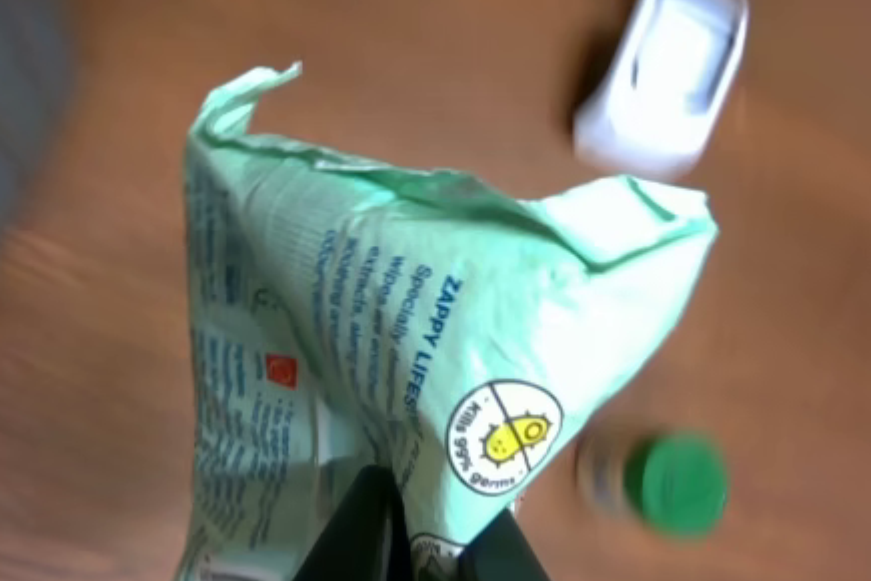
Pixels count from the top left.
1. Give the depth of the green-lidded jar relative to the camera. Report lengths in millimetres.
407
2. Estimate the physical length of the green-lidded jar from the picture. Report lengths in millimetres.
98
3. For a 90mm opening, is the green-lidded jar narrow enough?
yes
